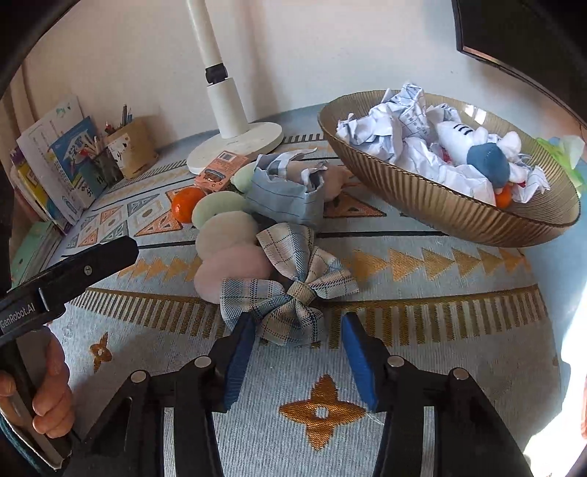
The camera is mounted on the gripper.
Query: Report the depth value at the plaid fabric bow at x=290, y=290. Measure in centimeters.
Result: About 12.7 cm
Query: Report the depth value at point x=452, y=130. Measure in centimeters.
Result: About 12.9 cm
Query: Report the depth value at the ribbed brown bowl at x=440, y=209. Measure in centimeters.
Result: About 9.6 cm
Query: Report the depth value at the patterned tablecloth at x=458, y=323. Measure in centimeters.
Result: About 11.1 cm
Query: Report the depth value at the pastel plush dango skewer at x=228, y=239. Measure in centimeters.
Result: About 15.4 cm
